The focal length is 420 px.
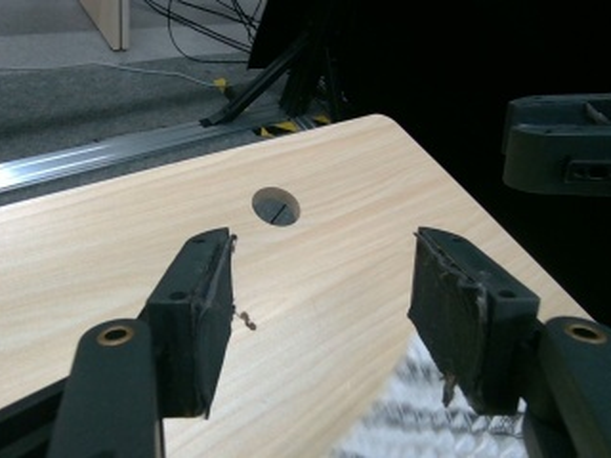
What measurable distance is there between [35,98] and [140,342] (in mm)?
1411

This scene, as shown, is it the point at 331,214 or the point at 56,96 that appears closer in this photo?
the point at 331,214

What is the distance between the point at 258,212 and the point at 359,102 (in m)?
1.087

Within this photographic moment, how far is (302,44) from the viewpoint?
1.305 m

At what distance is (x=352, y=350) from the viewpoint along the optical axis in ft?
1.113

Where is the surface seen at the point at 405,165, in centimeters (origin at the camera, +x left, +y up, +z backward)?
(-12.3, 7.9, -51.5)

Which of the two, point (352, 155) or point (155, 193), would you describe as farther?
point (352, 155)

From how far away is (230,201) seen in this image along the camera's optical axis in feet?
1.282

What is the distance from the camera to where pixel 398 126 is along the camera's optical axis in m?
0.559

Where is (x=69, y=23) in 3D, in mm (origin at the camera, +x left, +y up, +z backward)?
(834, 727, -1429)

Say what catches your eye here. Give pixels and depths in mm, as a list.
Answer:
- cloth [421, 420]: 311 mm

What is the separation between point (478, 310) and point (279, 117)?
148.1 cm

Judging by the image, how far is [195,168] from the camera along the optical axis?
40.1 centimetres

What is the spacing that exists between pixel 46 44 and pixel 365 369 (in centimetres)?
152.2

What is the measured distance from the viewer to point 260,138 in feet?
4.583

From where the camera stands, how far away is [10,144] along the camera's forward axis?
1066mm

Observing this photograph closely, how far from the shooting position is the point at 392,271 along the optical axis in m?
0.403
